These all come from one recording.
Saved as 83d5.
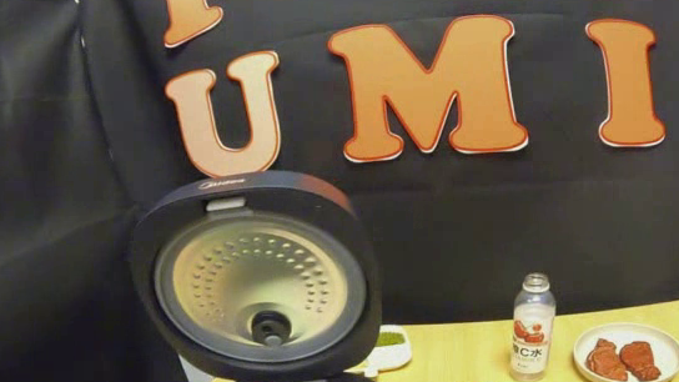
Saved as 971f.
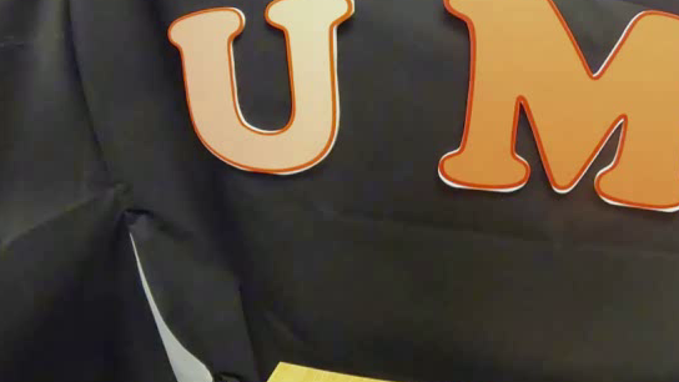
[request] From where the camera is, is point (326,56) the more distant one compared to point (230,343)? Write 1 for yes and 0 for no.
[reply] 0
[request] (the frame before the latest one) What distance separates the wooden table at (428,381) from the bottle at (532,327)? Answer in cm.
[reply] 20.7 cm
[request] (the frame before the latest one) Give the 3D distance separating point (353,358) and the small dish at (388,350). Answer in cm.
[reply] 33.2 cm
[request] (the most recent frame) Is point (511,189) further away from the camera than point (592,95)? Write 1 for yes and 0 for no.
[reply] 1
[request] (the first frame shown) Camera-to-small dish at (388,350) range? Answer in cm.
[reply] 68.6 cm
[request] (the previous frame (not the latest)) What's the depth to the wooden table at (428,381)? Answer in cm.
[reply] 57.6 cm
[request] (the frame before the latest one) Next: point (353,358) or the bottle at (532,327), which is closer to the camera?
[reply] Point (353,358)
